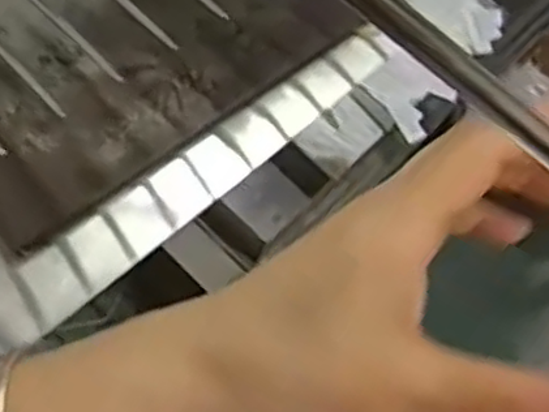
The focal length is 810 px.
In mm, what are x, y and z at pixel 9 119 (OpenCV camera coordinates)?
(-154, -50, 458)

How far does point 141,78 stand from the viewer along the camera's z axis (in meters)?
0.482

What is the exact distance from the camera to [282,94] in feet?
2.146

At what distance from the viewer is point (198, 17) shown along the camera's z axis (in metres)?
0.506

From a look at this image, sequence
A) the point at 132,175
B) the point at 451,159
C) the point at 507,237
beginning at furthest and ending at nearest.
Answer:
the point at 132,175 > the point at 507,237 > the point at 451,159

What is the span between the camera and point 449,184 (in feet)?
0.785

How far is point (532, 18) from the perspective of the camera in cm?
162.0

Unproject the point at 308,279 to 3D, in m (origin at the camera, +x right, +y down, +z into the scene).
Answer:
(0.009, 0.021, 0.241)

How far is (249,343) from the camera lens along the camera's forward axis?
24.5 centimetres

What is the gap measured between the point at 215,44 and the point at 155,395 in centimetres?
29.0

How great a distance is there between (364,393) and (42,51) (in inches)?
13.15

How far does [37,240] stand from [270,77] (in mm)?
172

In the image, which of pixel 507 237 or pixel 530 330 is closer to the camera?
pixel 530 330

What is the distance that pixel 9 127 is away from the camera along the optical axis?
0.455m

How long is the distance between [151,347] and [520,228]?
0.147m

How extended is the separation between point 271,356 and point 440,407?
0.050 metres

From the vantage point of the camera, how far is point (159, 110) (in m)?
0.475

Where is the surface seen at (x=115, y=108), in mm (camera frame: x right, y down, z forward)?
(-93, -57, 468)

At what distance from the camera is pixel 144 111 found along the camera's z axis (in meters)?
0.470

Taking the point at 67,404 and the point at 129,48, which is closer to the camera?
the point at 67,404

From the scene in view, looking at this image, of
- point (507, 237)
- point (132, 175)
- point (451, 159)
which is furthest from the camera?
point (132, 175)

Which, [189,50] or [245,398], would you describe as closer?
[245,398]
